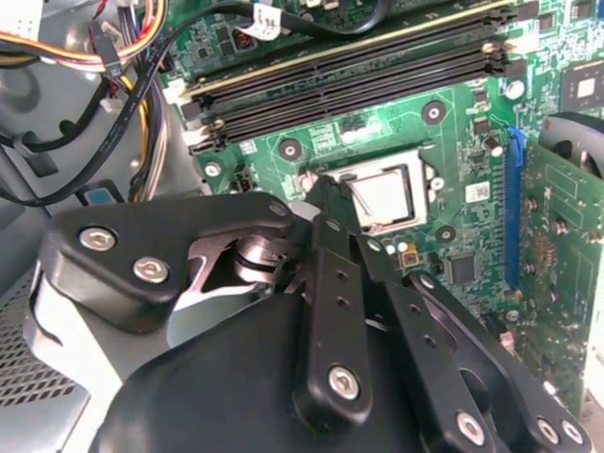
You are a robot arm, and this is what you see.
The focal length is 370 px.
Of the two, the spot at (279, 379) and the spot at (340, 188), the farther is the spot at (340, 188).
The spot at (121, 17) sits 15.5 centimeters from the camera.
The distance between the lens and the spot at (563, 273) is 17.4 centimeters.
Out of the spot at (431, 213) and the spot at (399, 357), closest to the camera is the spot at (399, 357).
The spot at (327, 170) sits 20.4 centimeters from the camera.
distance from the spot at (431, 213) to the spot at (399, 357) is roughly 15.3 centimeters
The spot at (563, 273) and the spot at (340, 188) sit about 11.5 centimeters from each other.
